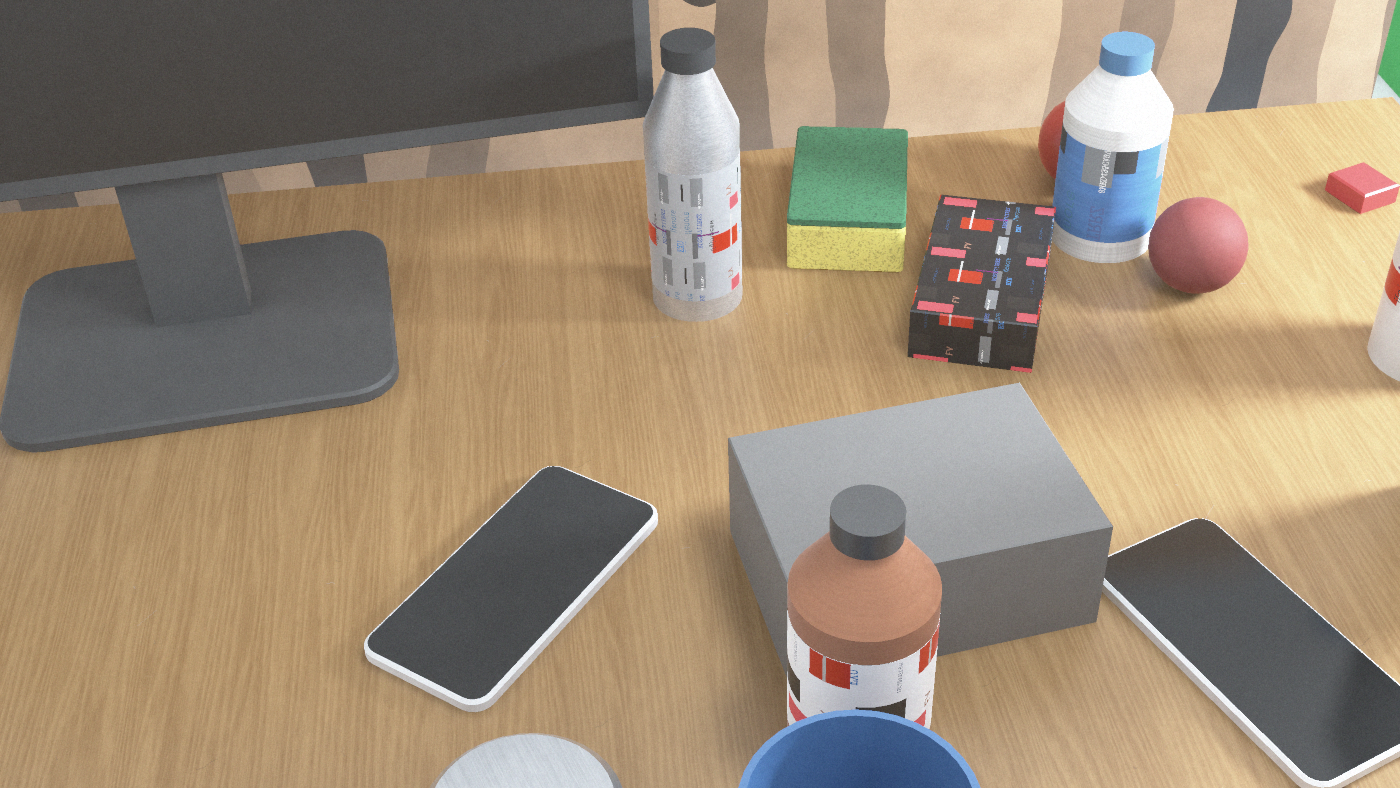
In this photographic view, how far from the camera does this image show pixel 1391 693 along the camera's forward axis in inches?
28.96

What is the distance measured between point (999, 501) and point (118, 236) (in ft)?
2.037

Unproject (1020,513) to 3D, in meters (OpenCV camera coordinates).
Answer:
(0.146, 0.054, 0.752)

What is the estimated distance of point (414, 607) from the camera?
0.795 meters

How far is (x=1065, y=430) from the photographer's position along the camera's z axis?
893mm

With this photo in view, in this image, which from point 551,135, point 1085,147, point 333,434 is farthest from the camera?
point 551,135

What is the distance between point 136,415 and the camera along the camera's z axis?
912mm

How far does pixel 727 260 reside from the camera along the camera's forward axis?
0.961m

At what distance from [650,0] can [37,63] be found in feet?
1.341

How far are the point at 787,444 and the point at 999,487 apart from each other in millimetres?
103

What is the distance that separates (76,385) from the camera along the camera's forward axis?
0.934 meters

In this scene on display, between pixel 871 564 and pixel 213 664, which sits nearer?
pixel 871 564

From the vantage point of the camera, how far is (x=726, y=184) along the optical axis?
928 mm

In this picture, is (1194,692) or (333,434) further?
(333,434)

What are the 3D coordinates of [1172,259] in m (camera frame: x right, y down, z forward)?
(0.274, -0.078, 0.957)

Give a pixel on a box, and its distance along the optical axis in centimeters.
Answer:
[958,499], 76.0 centimeters

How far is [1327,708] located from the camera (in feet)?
2.396

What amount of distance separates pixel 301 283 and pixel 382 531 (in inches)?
8.80
